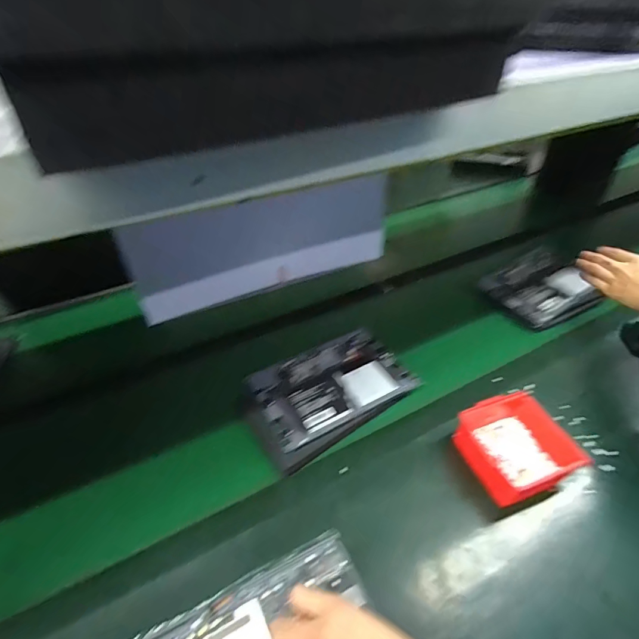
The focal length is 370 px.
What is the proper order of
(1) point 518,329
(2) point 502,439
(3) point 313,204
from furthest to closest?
1. (1) point 518,329
2. (3) point 313,204
3. (2) point 502,439

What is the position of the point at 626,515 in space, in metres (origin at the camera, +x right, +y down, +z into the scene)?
(0.467, 0.298, 0.556)

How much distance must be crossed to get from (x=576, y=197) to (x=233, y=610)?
1.62 m

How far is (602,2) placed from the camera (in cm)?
42.6

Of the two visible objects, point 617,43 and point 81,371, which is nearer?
point 617,43

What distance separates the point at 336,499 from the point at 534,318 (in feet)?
1.80

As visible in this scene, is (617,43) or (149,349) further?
(149,349)

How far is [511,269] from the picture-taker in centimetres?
86.5

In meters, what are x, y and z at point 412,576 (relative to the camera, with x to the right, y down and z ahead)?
(0.114, 0.315, 0.448)

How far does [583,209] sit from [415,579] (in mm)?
1455

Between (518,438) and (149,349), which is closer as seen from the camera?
(518,438)

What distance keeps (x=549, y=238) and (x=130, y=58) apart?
105.7 centimetres

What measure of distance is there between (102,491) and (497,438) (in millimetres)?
601

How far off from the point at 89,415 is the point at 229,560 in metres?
0.49

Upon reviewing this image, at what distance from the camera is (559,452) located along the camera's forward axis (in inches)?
20.79

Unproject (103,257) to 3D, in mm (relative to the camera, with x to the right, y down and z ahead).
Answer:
(-629, -179, 1062)

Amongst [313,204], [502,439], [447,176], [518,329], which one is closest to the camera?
[502,439]

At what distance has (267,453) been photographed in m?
0.54

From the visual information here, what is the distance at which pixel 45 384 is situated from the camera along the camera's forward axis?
694 millimetres

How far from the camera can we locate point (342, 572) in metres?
0.35

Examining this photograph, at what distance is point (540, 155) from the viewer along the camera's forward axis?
1416 millimetres

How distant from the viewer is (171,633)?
317 millimetres

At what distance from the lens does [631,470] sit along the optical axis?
21.89 inches
